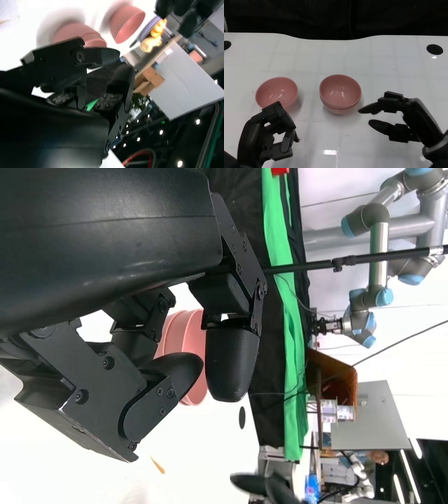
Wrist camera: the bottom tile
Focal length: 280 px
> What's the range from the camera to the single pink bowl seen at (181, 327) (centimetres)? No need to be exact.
31 cm
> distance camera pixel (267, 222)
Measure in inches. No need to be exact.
31 in
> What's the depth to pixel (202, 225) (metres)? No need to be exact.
0.09 m
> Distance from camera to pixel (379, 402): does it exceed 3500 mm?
no
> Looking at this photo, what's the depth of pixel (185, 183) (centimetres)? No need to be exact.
8 cm
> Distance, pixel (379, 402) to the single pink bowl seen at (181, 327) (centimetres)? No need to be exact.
158 cm
